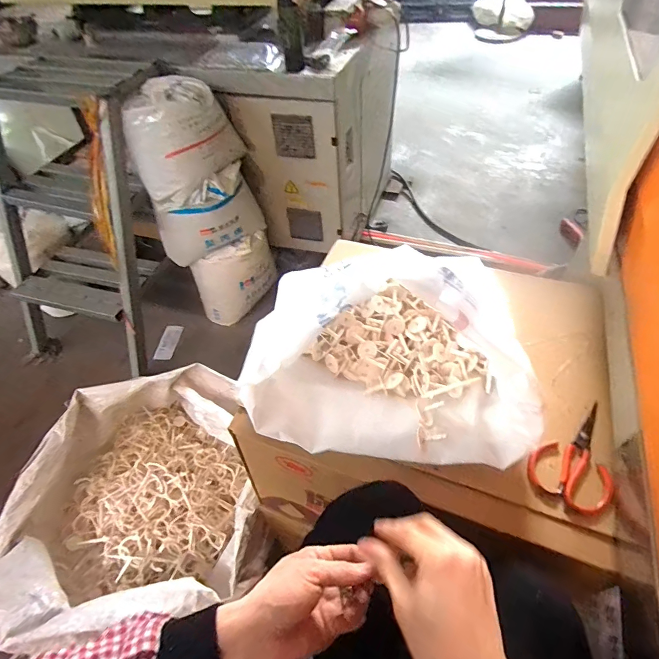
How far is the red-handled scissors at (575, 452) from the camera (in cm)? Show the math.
Edge pixels: (596, 402), (596, 517)
Physical span across the view ≈ 18.5 cm
Apparent span = 517 − 402 = 115 px
Focal length ≈ 400 px
Distance = focal length × physical span ÷ apparent span = 400 × 18.5 ÷ 115 = 64.3 cm
